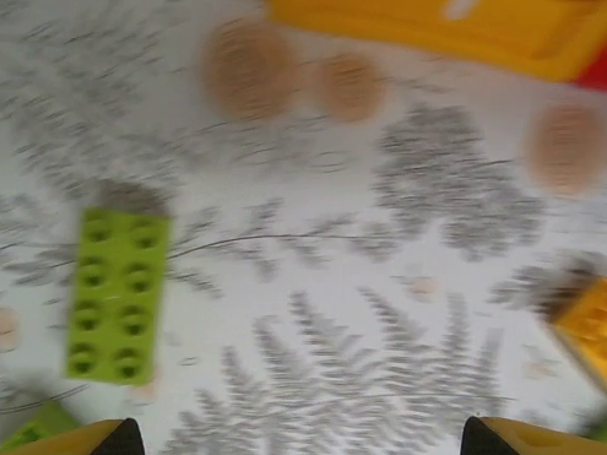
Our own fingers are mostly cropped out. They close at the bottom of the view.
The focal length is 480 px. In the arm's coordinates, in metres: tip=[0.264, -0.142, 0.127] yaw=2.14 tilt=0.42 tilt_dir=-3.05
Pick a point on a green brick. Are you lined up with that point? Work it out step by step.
Green brick: pixel (52, 421)
Spot straight below the gripper: (247, 327)
Gap right in the picture ≈ -0.076 m
Gap up in the picture ≈ -0.030 m
Picture right, in the arm's axes = (cos(yaw), sin(yaw)) = (cos(2.14), sin(2.14)) = (-0.539, 0.842)
Picture up, in the arm's axes = (-sin(yaw), cos(yaw)) = (-0.842, -0.539)
Move = gap right × picture right + gap up × picture up = -0.076 × (-0.539, 0.842) + (-0.030) × (-0.842, -0.539) = (0.066, -0.048) m
Target = tip + move = (0.264, -0.142) + (0.066, -0.048) = (0.330, -0.190) m
Distance to move = √(0.066² + (-0.048)²) = 0.082 m
Lined up (within 0.02 m)? 0.082 ≥ 0.02, so no
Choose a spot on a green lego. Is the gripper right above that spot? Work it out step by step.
Green lego: pixel (123, 249)
Spot straight below the gripper: (247, 327)
Gap right in the picture ≈ -0.046 m
Gap up in the picture ≈ 0.035 m
Picture right, in the arm's axes = (cos(yaw), sin(yaw)) = (cos(2.14), sin(2.14)) = (-0.539, 0.842)
Picture up, in the arm's axes = (-sin(yaw), cos(yaw)) = (-0.842, -0.539)
Move = gap right × picture right + gap up × picture up = -0.046 × (-0.539, 0.842) + 0.035 × (-0.842, -0.539) = (-0.005, -0.058) m
Target = tip + move = (0.264, -0.142) + (-0.005, -0.058) = (0.259, -0.200) m
Distance to move = √((-0.005)² + (-0.058)²) = 0.058 m
Lined up (within 0.02 m)? 0.058 ≥ 0.02, so no
